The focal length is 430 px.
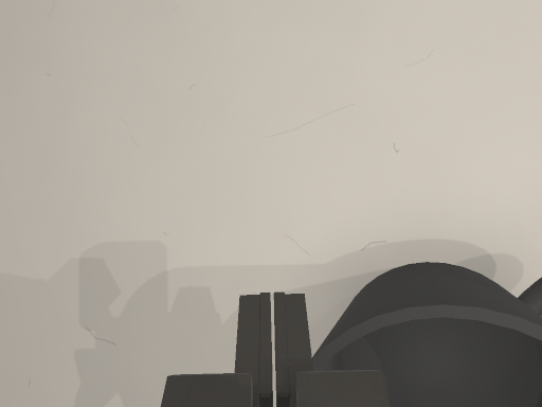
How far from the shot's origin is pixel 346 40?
0.22 meters

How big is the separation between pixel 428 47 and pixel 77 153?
210 millimetres

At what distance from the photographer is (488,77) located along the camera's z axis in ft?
0.64

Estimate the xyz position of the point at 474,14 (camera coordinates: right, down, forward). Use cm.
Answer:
(9.5, -8.8, 19.8)

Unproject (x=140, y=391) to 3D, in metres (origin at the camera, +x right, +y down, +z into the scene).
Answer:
(-0.076, 0.109, 0.246)

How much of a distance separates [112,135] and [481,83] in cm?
20.3

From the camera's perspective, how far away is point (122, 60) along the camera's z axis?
0.26 meters

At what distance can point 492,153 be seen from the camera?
0.634ft

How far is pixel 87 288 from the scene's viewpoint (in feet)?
0.85

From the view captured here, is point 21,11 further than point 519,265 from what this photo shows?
Yes

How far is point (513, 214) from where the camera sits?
0.19 m

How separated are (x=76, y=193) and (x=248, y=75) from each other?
0.427 feet

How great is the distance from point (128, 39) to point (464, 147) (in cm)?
19.9

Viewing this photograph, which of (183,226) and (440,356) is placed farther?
(183,226)

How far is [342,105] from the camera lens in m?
0.21

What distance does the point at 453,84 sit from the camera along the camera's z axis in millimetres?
199

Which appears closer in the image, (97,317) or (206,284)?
(206,284)

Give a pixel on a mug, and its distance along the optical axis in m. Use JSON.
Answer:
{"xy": [441, 346], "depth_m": 0.193}
